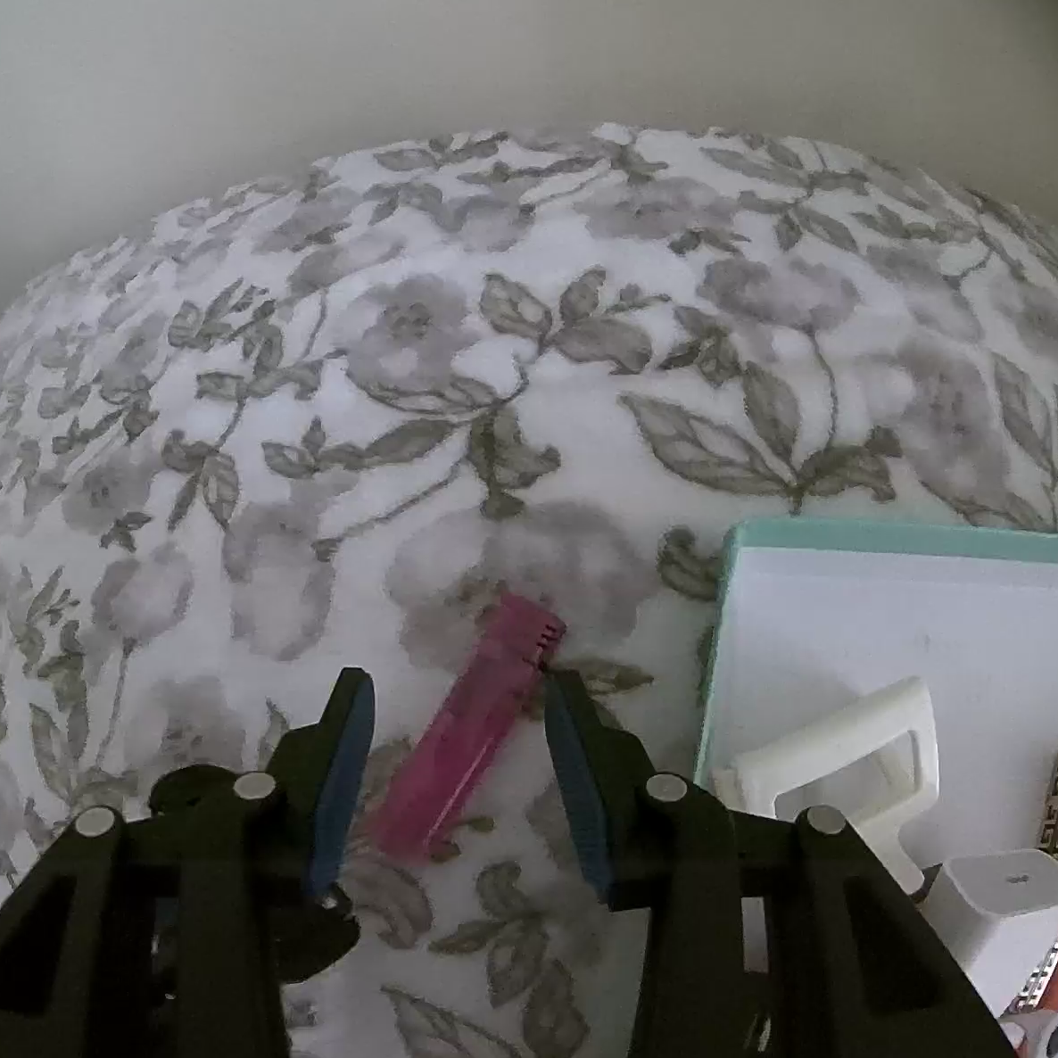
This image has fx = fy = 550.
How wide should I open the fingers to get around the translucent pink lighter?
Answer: 2.0 centimeters.
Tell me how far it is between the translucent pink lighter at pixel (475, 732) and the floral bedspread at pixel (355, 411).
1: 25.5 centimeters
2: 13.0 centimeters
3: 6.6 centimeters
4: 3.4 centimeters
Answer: 2
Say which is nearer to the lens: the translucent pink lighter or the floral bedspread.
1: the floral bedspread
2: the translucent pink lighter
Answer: 2
